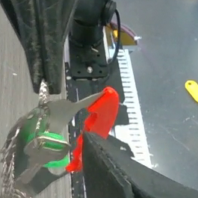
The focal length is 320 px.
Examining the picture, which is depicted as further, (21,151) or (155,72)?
(155,72)

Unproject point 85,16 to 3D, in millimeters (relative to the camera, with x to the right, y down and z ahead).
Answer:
(-25, -142, 565)

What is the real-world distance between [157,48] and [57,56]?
55.6cm

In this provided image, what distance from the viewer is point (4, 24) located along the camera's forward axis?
2.202 ft

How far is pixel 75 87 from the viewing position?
0.603m

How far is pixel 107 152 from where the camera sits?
0.113 metres

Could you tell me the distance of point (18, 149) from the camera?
17.1cm

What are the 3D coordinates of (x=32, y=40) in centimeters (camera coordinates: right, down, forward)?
(-3.0, -2.7, 14.3)

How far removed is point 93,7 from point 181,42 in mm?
233

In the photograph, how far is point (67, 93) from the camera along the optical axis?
594 mm

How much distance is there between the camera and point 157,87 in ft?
2.057

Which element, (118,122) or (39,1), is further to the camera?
(118,122)

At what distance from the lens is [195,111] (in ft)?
1.994

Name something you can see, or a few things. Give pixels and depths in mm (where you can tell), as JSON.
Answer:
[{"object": "keyring", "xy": [9, 166]}, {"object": "green key", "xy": [46, 144], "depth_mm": 164}, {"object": "red tag", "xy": [99, 114]}]

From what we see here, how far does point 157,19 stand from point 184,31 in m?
0.060

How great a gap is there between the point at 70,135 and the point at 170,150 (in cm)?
16.4

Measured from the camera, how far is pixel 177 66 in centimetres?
66.1

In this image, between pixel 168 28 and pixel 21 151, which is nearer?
pixel 21 151
